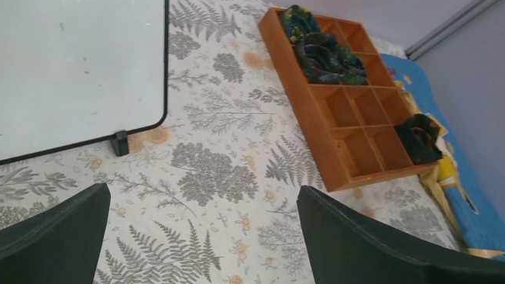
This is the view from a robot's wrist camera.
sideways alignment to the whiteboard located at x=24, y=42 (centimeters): left by 15.8
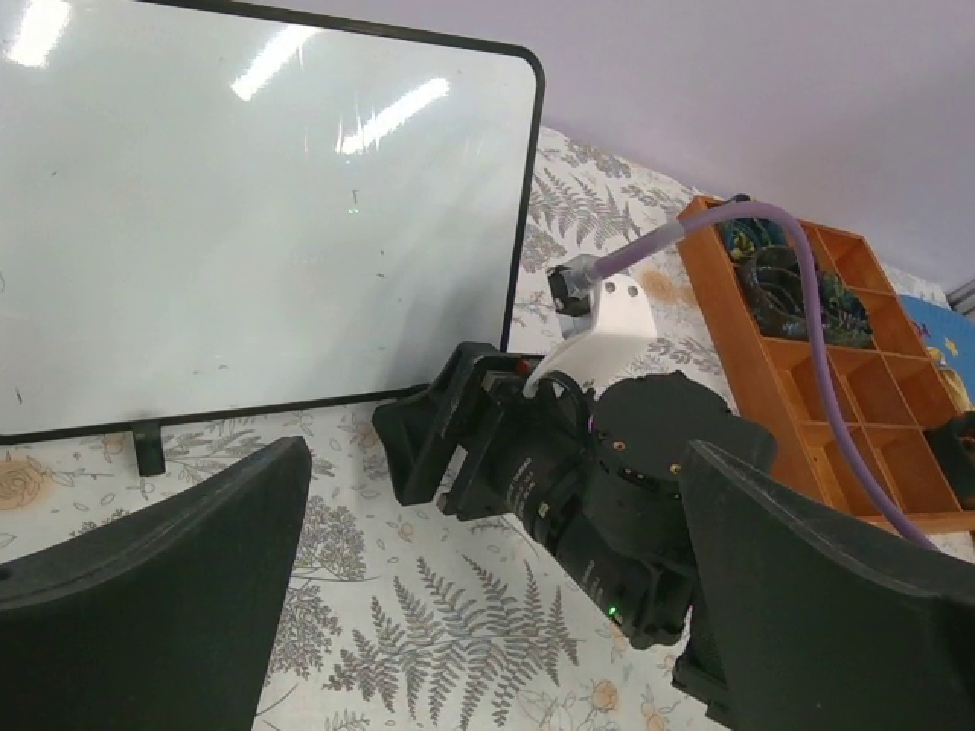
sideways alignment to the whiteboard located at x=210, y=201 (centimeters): left by 14.2
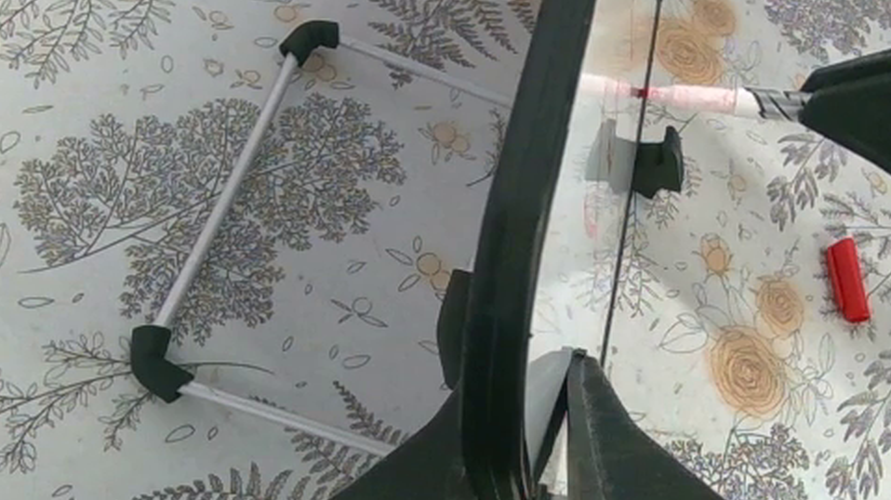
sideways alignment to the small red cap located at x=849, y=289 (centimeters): right by 14.6
